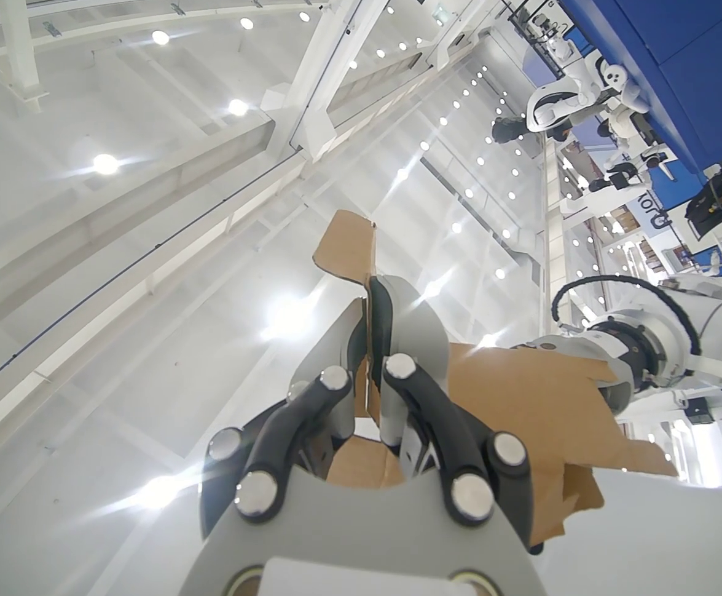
Prompt: Where along the depth axis is the surface at [573, 411], counting from the camera? In metres, please.
Response: Judging by eye, the surface at [573, 411] is 0.14 m from the camera.

Prompt: I'd like to know the distance between the surface at [144, 539] and the carton @ [511, 403]. In metres, please.
Response: From the surface at [144, 539] to the carton @ [511, 403] it is 3.96 m.

Prompt: Could you tell me how far apart the surface at [641, 70] and the surface at [532, 184] really are? In metres, please.
Response: As the crow flies, the surface at [641, 70] to the surface at [532, 184] is 7.08 m.

